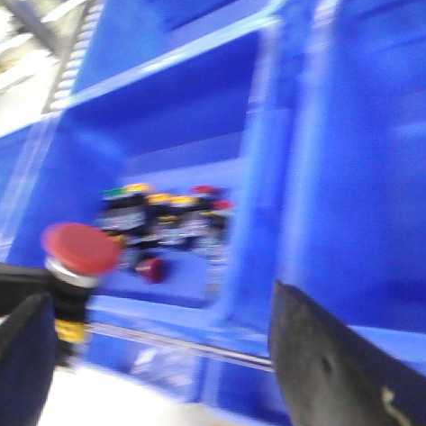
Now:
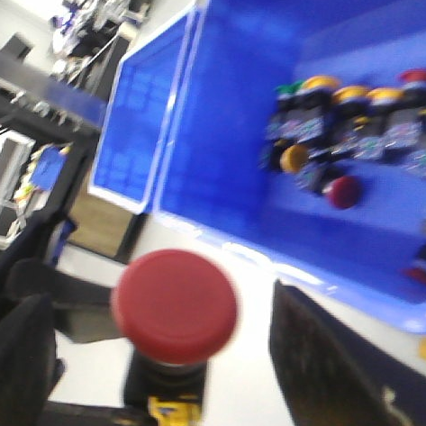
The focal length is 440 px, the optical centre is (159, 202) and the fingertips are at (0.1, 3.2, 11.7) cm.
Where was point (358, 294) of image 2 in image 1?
[166, 314]
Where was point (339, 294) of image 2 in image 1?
[154, 316]
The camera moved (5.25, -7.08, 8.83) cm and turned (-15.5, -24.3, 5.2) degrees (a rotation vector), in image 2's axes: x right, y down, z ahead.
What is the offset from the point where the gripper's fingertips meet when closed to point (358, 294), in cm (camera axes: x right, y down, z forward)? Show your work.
Match in image 1: (166, 314)
Lens distortion: small
With the camera's turn undone = (166, 314) rotated by (15.5, 24.3, -5.2) degrees = (369, 186)
Disparity in y = 186 − 294 = -108 px
Pixels from centre = 186 − 202 = -16 px
Depth = (focal length × move down − pixels from centre × move ahead) ÷ disparity = (440 × (-7.08) − (-16) × 8.83) ÷ (-108) = (-3115.2 − (-141.28)) ÷ (-108) = -2973.92 ÷ (-108) = 27.5 cm
Right of the camera ≈ 12.3 cm
Down from the camera ≈ 5.8 cm
From the fingertips = (right, down, depth) − fingertips = (12.3, 5.8, 27.5) − (0.1, 3.2, 11.7) = (12.2, 2.6, 15.8) cm
Between the fingers? no
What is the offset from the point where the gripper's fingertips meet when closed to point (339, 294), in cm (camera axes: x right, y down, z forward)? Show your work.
Match in image 1: (154, 316)
Lens distortion: small
With the camera's turn undone = (154, 316) rotated by (15.5, 24.3, -5.2) degrees = (355, 189)
Disparity in y = 189 − 294 = -105 px
Pixels from centre = 189 − 202 = -13 px
Depth = (focal length × move down − pixels from centre × move ahead) ÷ disparity = (440 × (-7.08) − (-13) × 8.83) ÷ (-105) = (-3115.2 − (-114.79)) ÷ (-105) = -3000.41 ÷ (-105) = 28.6 cm
Right of the camera = (x − centre x) × depth ÷ focal length = (339 − 159) × 28.6 ÷ 440 = 11.7 cm
Down from the camera = (y − centre y) × depth ÷ focal length = (294 − 202) × 28.6 ÷ 440 = 6.0 cm
From the fingertips = (right, down, depth) − fingertips = (11.7, 6.0, 28.6) − (0.1, 3.2, 11.7) = (11.6, 2.8, 16.9) cm
Between the fingers? no
